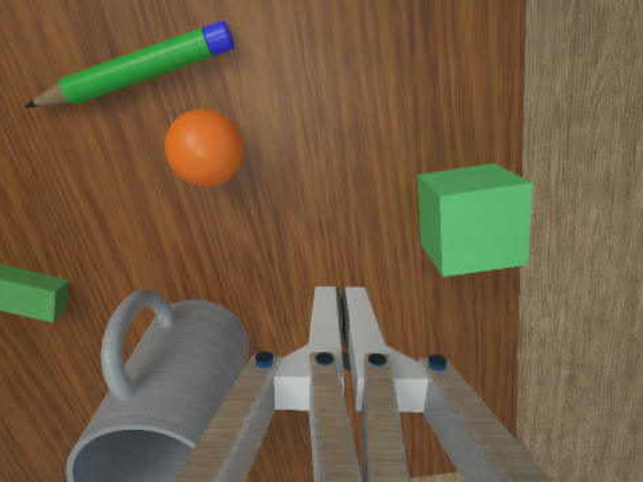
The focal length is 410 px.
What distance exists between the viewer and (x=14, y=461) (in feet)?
1.15

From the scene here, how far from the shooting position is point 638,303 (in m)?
1.37

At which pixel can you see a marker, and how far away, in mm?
(139, 66), 220 mm

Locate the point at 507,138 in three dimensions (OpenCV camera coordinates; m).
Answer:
(0.115, -0.064, 0.257)

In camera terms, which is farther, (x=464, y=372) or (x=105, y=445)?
(x=464, y=372)

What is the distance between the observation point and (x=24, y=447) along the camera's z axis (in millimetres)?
345

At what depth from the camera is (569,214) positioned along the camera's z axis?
124.1 centimetres

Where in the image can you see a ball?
[204,147]

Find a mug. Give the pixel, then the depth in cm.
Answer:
(161, 390), 21.1 cm

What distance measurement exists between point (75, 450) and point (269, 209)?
166 mm

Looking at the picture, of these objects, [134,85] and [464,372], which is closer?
[134,85]

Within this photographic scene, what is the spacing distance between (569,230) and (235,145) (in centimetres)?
131.4

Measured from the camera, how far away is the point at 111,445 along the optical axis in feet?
0.78

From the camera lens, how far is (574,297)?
1.35 meters

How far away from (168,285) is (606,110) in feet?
4.19

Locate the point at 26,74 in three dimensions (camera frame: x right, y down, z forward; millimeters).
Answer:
(-171, -97, 233)

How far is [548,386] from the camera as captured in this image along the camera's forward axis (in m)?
1.50

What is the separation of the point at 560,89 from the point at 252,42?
1139 mm

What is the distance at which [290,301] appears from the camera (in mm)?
297

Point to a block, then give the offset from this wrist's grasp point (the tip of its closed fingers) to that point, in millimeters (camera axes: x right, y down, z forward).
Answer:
(474, 218), offset (77, -33, 77)
